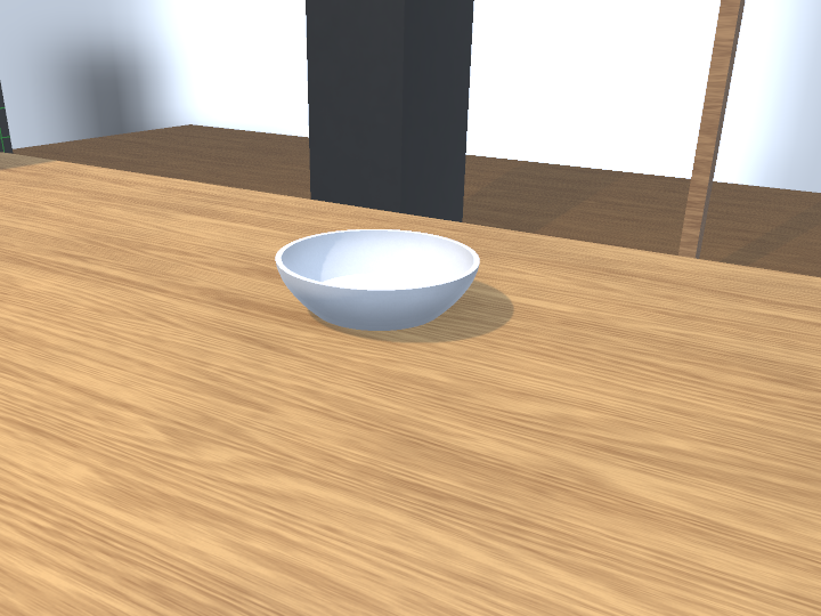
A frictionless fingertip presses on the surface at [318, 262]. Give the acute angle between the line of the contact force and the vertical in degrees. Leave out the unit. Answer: 56
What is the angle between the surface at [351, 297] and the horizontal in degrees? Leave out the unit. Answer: 74
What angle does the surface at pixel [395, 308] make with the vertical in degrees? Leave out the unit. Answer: 29
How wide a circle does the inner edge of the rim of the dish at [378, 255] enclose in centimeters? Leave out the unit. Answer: 8.7
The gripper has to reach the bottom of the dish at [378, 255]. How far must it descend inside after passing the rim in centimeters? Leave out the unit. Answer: 1.9
